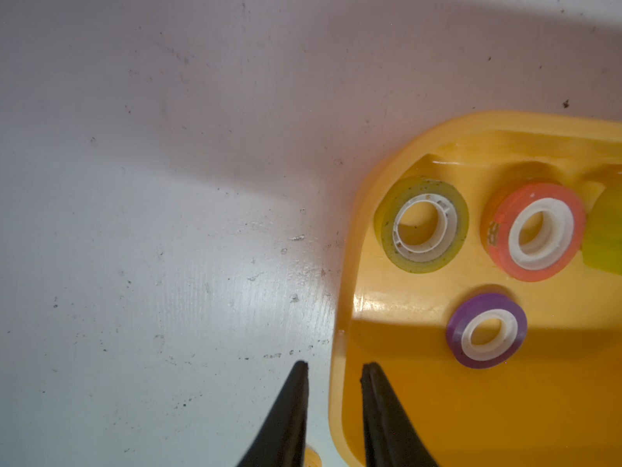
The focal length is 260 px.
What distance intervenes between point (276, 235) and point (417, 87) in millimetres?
110

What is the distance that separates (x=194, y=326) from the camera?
176 millimetres

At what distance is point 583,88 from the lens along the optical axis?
13.3 cm

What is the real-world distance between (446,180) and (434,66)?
5.7cm

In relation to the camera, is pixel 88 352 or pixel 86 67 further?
pixel 88 352

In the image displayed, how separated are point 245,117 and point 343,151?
5.4cm

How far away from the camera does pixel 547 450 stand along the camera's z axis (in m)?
0.139

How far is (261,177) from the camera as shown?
0.148m

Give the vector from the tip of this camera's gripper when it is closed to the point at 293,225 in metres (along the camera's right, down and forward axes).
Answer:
(-0.018, -0.054, 0.061)

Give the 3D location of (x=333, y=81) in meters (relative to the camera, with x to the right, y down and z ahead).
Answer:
(0.012, -0.074, 0.134)

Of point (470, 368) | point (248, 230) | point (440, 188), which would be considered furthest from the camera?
point (470, 368)

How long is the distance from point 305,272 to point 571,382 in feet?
0.674

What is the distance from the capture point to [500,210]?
142 mm

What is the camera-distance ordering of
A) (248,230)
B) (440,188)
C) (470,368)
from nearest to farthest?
(440,188) < (248,230) < (470,368)

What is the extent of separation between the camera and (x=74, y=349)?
180 mm

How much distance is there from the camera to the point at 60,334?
17.7 centimetres

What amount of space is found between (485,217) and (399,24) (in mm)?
111

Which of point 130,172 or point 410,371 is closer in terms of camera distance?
point 130,172

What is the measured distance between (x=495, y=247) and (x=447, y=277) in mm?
34

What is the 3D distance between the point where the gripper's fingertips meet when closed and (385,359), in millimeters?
101

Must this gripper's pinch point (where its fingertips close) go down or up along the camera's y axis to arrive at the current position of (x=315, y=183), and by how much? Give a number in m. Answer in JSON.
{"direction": "up", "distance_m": 0.076}

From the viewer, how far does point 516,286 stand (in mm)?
168

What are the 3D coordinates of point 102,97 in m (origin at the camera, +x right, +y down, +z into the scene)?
(-0.102, -0.063, 0.137)

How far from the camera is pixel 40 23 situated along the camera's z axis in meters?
0.129

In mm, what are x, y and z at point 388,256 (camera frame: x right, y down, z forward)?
(45, 12, 148)

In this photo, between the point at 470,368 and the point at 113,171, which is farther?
the point at 470,368

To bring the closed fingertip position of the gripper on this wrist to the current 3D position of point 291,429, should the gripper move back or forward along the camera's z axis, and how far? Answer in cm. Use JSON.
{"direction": "back", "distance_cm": 2.9}
